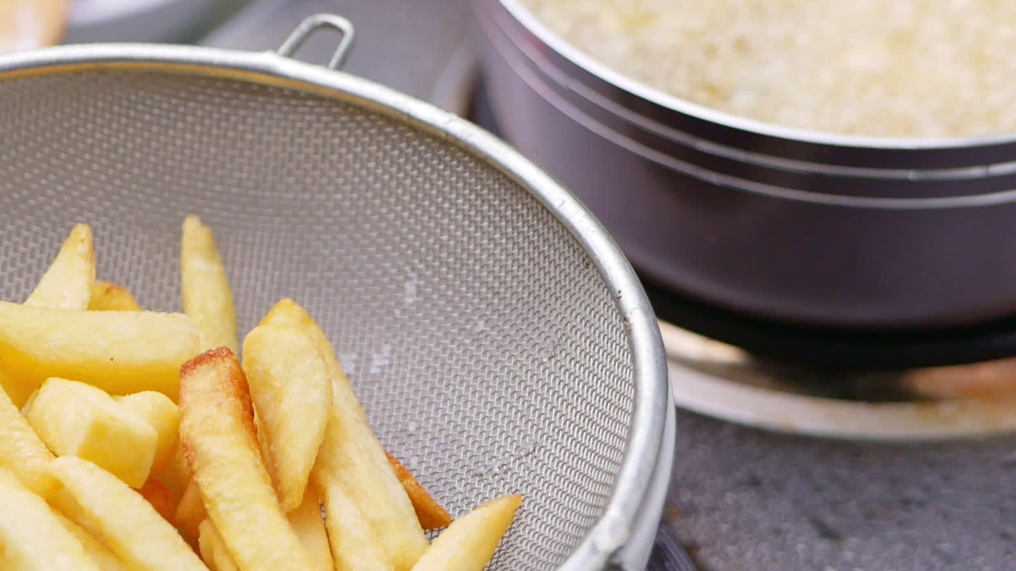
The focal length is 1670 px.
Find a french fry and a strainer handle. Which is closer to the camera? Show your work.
French fry: pixel (357, 472), depth ≈ 36.0 cm
Strainer handle: pixel (316, 27), depth ≈ 43.9 cm
Compare the depths: 36.0 < 43.9
Closer: french fry
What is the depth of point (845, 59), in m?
0.436
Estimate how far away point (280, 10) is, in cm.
55.3
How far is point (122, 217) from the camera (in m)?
0.439
